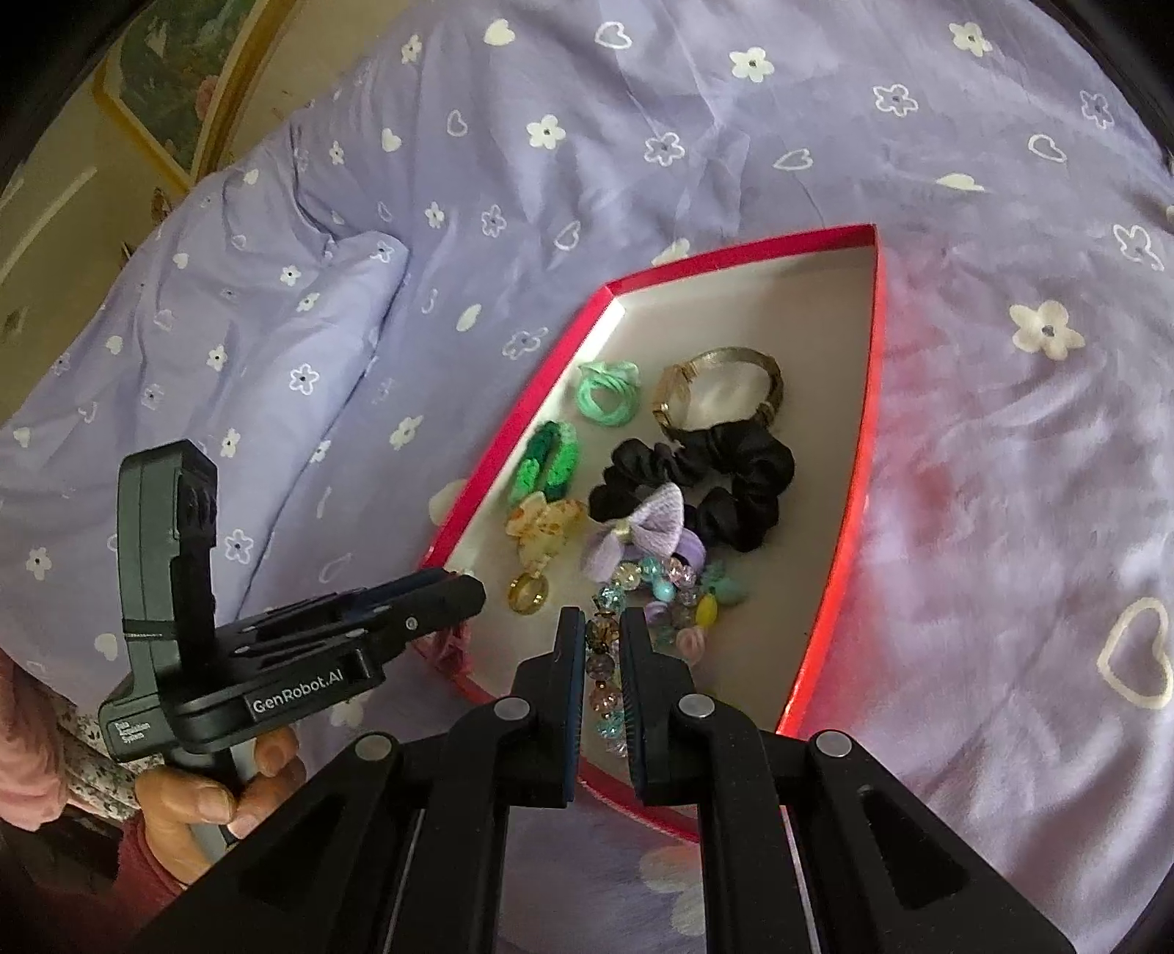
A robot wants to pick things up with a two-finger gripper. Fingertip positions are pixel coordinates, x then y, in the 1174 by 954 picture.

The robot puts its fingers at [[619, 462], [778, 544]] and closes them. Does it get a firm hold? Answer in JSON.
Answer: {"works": true}

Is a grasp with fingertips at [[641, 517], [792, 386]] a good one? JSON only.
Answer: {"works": false, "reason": "slips"}

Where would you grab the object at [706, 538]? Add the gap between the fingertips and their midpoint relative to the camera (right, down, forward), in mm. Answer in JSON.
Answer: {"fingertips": [[645, 431], [814, 481]], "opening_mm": 90, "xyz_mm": [52, -22, 184]}

